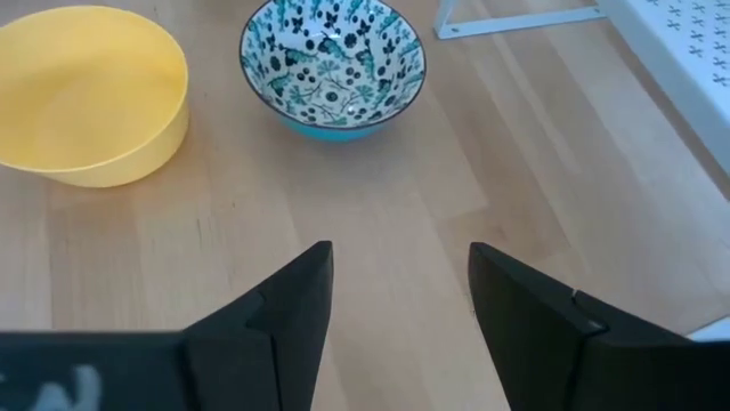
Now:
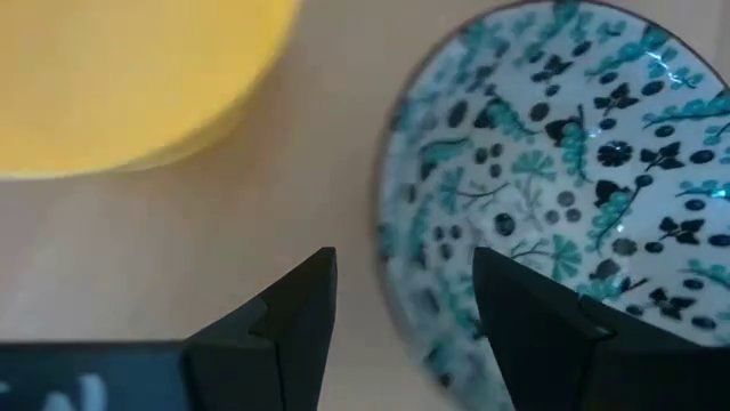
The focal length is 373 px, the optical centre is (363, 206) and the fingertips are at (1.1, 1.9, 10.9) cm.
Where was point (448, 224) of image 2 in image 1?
[306, 108]
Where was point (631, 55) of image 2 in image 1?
[318, 1]
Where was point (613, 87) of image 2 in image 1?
[324, 16]
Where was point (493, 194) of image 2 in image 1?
[318, 88]
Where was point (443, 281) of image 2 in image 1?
[318, 127]
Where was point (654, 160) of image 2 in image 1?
[362, 32]
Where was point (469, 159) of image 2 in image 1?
[296, 80]
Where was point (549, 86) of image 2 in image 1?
[303, 31]
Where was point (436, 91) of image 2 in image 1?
[253, 52]
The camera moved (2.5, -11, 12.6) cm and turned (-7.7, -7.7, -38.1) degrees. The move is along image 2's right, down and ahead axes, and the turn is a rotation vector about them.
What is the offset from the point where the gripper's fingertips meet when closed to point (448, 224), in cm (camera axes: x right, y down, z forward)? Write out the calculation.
Match in image 1: (306, 108)
Lens distortion: small
With the camera's turn undone = (306, 108) rotated by (7.7, 7.7, 38.1) degrees = (444, 57)
Disparity in y = 57 - 224 = -167 px
Pixels from centre = 57 - 206 = -149 px
Depth = (focal length * move down - pixels from centre * move ahead) / disparity = (373 * (-11) - (-149) * 12.6) / (-167) = (-4103 - (-1877.4)) / (-167) = -2225.6 / (-167) = 13.3 cm
Right of the camera = (x - centre x) * depth / focal length = (448 - 363) * 13.3 / 373 = 3.0 cm
Down from the camera = (y - centre y) * depth / focal length = (224 - 206) * 13.3 / 373 = 0.6 cm
Offset = (right, down, depth) - fingertips = (3.0, 0.6, 13.3) - (1.1, 1.9, 10.9) = (1.9, -1.3, 2.4) cm
If I closed now, would that point be between the fingertips? no
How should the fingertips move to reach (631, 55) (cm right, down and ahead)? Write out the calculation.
Match in image 1: (318, 1)
Lens distortion: small
With the camera's turn undone = (318, 1) rotated by (7.7, 7.7, 38.1) degrees = (531, -36)
Disparity in x = 531 - 631 = -100 px
Pixels from centre = 531 - 363 = 168 px
Depth = (focal length * move right - pixels from centre * move ahead) / disparity = (373 * 2.5 - 168 * 12.6) / (-100) = (932.5 - 2116.8) / (-100) = -1184.3 / (-100) = 11.8 cm
Right of the camera ≈ 8.6 cm
Down from the camera ≈ -4.9 cm
Offset = (right, down, depth) - fingertips = (8.6, -4.9, 11.8) - (1.1, 1.9, 10.9) = (7.5, -6.8, 0.9) cm
If I closed now, would that point be between the fingertips? no
